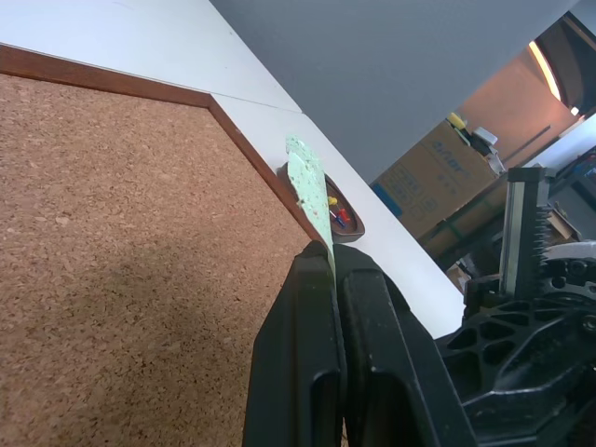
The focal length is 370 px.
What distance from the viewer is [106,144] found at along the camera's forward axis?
176mm

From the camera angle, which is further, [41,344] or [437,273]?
[437,273]

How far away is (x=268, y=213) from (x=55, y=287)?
0.148 meters

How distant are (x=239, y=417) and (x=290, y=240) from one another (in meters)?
0.129

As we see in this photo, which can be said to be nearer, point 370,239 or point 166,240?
point 166,240

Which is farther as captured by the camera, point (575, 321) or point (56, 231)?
point (56, 231)

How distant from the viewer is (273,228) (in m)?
0.240

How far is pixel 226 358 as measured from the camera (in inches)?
5.72

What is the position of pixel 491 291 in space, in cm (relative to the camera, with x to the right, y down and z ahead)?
(7.9, 2.7, 14.9)

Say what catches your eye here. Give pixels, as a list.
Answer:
- green note [309,192]

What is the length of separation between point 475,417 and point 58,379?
0.351ft

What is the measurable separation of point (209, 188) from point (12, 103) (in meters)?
0.098

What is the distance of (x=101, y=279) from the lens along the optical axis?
0.420 ft

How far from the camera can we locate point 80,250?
0.130 meters

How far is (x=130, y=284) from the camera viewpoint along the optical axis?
136 mm

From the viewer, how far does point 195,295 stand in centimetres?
15.5

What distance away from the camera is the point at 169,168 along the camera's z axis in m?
0.201

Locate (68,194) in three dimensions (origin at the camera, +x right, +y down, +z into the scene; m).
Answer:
(-0.090, -0.013, 0.141)
